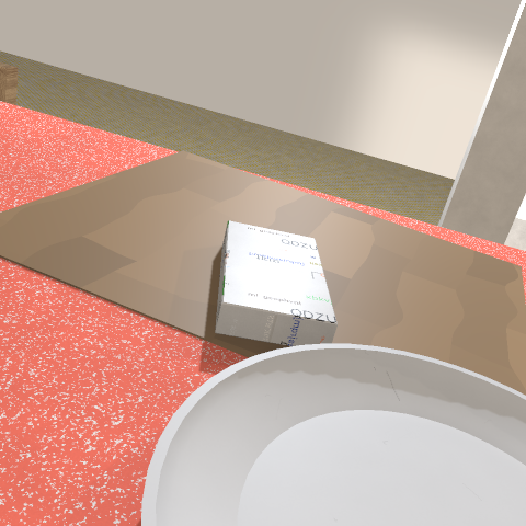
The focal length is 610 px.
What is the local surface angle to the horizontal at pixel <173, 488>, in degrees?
31 deg.
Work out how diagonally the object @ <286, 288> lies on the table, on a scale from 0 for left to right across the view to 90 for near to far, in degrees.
89 deg.
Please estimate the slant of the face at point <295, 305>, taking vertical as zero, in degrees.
90 deg.
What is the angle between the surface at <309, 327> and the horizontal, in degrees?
90 deg.
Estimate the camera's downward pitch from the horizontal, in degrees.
24 deg.
